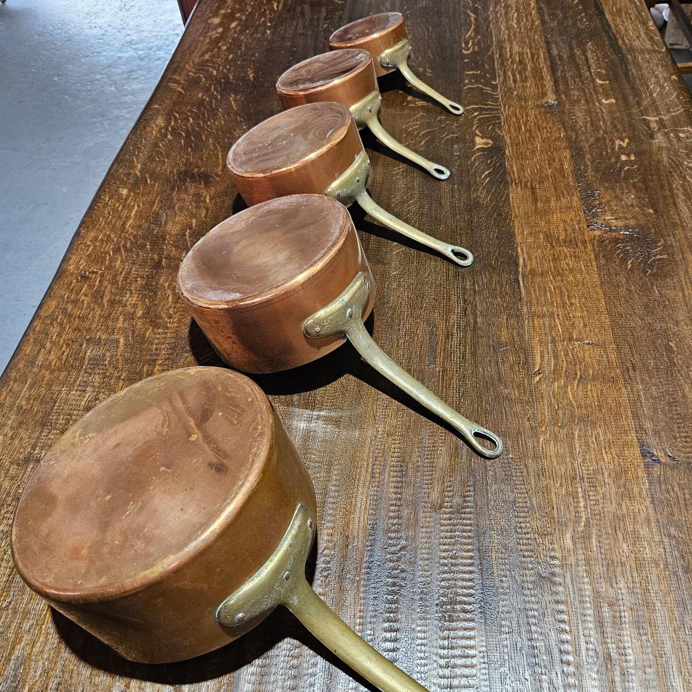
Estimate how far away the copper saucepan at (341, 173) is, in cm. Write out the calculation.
Edges: (237, 186), (472, 254)
Actual span ≈ 35.9 cm
Apparent span = sqrt((472 - 237)^2 + (254 - 186)^2) = 245 px
Focal length ≈ 630 px
Depth = focal length * actual span / apparent span = 630 * 35.9 / 245 = 92.3 cm
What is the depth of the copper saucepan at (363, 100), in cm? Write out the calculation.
Edges: (278, 93), (450, 173)
Actual span ≈ 33.2 cm
Apparent span = sqrt((450 - 278)^2 + (173 - 93)^2) = 190 px
Depth = focal length * actual span / apparent span = 630 * 33.2 / 190 = 110.1 cm
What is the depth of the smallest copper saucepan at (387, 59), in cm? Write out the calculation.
Edges: (334, 32), (464, 109)
Actual span ≈ 30.7 cm
Apparent span = sqrt((464 - 334)^2 + (109 - 32)^2) = 151 px
Depth = focal length * actual span / apparent span = 630 * 30.7 / 151 = 128.1 cm
